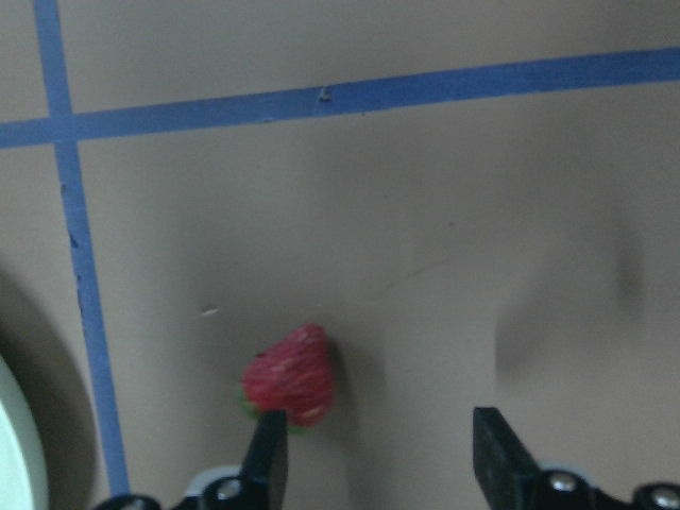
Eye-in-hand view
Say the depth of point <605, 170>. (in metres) 0.16 m
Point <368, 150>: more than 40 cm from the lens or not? no
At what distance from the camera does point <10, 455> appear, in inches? 8 in
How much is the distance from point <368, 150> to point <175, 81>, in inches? 3 in
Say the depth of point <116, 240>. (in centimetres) 19 cm
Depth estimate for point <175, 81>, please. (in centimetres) 17 cm
